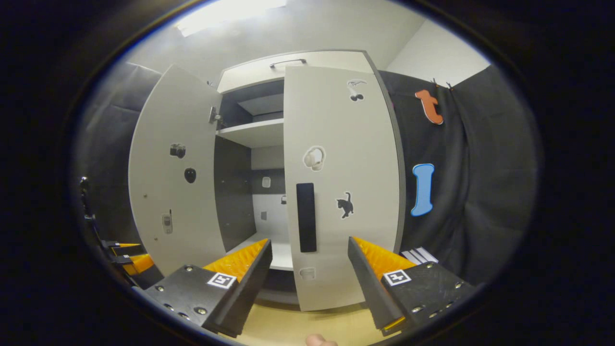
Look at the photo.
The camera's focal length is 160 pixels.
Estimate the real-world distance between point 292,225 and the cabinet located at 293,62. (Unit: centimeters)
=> Looks like 52.3 centimeters.
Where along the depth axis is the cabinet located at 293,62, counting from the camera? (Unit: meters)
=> About 0.352 meters from the camera.
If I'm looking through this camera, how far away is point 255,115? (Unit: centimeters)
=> Depth: 62.0 centimeters.
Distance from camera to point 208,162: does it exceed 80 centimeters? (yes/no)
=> No.
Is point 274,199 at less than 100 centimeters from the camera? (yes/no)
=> Yes.
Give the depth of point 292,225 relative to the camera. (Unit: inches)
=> Around 12.1 inches.
